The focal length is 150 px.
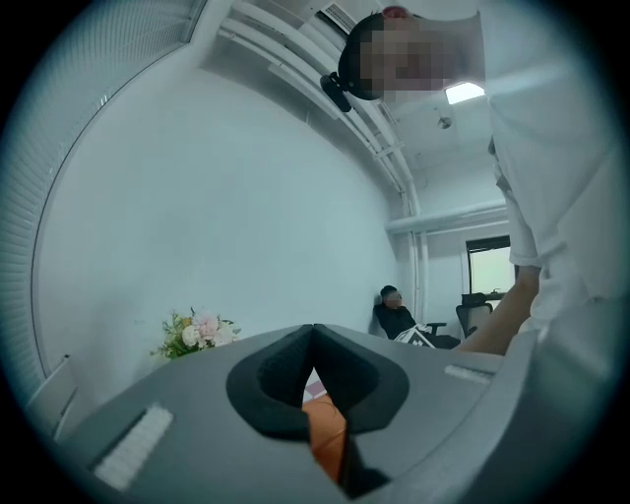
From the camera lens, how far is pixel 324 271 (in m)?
1.082

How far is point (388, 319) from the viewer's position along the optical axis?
1.461 metres

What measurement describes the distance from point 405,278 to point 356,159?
1.942 meters

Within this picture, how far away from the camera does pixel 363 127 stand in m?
1.230

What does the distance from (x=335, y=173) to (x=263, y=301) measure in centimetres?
124.1

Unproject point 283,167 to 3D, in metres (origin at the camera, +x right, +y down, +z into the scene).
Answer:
(-0.218, -0.555, 0.903)

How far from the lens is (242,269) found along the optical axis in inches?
26.91

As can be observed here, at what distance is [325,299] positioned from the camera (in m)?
1.063

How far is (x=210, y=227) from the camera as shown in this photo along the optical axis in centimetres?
59.2

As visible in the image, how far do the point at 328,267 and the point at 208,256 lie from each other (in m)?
0.791

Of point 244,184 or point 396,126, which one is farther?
point 396,126

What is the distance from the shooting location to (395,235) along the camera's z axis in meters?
2.394

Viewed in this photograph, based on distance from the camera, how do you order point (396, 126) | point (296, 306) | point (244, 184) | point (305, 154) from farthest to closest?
point (396, 126)
point (305, 154)
point (296, 306)
point (244, 184)

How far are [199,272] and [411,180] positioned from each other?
9.064 ft

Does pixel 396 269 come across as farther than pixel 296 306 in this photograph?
Yes

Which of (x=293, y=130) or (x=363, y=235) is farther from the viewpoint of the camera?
(x=363, y=235)

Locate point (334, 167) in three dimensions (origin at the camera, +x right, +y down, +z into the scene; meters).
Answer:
(0.176, -0.798, 1.312)

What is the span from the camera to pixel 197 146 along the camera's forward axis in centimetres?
53.8

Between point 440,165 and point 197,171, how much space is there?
9.848 feet

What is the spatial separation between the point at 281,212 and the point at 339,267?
2.112ft

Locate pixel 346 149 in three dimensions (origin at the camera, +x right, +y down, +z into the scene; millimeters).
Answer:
(355, -1198, 1529)

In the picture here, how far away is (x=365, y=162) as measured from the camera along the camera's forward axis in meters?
1.859

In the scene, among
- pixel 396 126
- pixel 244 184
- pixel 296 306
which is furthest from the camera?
pixel 396 126
